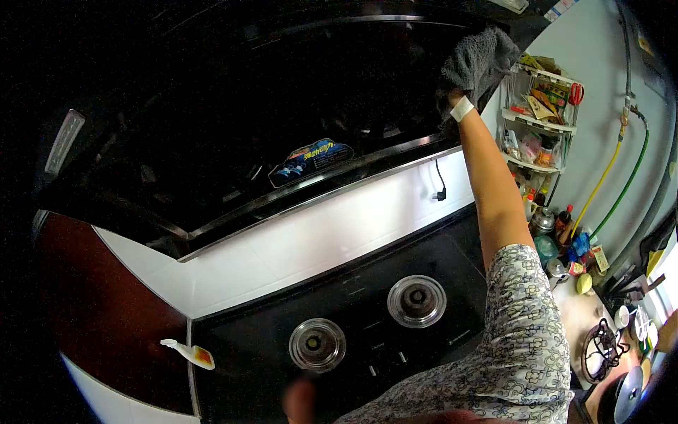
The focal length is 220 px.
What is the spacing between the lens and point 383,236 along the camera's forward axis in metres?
0.863

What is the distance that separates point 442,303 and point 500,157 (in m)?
0.614

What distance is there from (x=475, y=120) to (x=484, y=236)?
0.180m

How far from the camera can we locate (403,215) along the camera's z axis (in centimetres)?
84.5

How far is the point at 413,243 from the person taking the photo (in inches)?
37.94

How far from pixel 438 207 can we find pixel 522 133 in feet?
1.788

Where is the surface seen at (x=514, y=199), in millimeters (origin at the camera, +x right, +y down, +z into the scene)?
(210, -23, 247)

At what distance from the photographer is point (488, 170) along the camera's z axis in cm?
26.9

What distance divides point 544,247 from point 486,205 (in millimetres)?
774

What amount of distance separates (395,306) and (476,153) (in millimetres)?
631

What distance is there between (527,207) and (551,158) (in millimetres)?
266

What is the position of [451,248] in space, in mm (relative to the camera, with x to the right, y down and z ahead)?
(441, 160, 1008)

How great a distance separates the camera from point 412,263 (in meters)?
1.008

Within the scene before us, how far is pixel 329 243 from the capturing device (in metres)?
0.776

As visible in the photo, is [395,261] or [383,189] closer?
[383,189]

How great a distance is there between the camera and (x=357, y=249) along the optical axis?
33.69 inches

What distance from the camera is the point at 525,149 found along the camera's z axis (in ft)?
2.317

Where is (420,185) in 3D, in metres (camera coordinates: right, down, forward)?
(0.215, -0.117, 0.795)

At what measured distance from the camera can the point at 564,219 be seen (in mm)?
698
